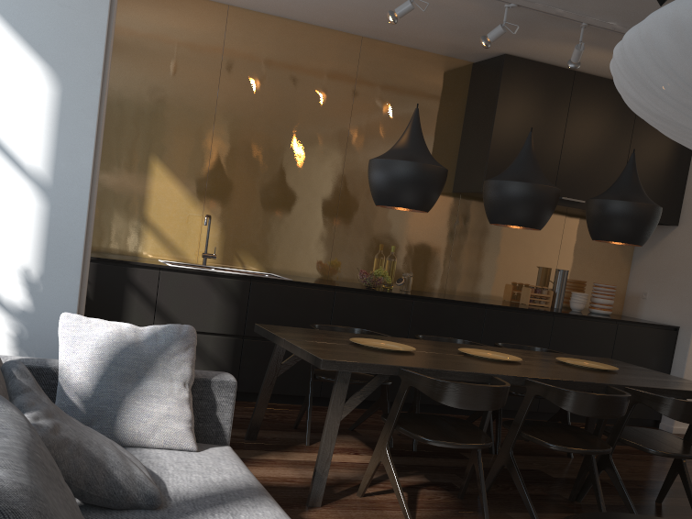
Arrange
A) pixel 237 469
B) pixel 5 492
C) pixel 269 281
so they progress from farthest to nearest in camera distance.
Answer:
pixel 269 281
pixel 237 469
pixel 5 492

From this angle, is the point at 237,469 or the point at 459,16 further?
the point at 459,16

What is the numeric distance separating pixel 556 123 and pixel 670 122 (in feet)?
17.0

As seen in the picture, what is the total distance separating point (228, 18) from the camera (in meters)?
6.08

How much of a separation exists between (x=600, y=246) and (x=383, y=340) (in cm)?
370

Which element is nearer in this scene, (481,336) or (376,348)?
(376,348)

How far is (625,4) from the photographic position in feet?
16.4

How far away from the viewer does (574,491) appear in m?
4.31

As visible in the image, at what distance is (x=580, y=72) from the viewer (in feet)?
22.0

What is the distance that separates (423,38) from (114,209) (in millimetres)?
2646

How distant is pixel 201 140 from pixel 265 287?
128 centimetres

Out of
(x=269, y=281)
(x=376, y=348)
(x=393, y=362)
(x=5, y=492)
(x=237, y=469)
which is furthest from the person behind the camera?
(x=269, y=281)

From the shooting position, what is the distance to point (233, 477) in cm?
247

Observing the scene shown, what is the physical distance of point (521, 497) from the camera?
3.90 meters

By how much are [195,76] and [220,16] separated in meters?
0.47

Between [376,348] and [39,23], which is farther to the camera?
[376,348]

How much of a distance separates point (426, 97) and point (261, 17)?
1.47 metres

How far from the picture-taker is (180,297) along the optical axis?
17.6 feet

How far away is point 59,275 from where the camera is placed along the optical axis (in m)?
3.04

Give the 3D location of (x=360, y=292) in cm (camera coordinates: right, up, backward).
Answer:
(10, -24, -589)

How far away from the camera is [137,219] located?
19.4 ft

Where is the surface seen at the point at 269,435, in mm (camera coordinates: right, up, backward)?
(-455, -1052, -4778)

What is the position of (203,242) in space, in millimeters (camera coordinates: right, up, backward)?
(-1075, 128, -6116)
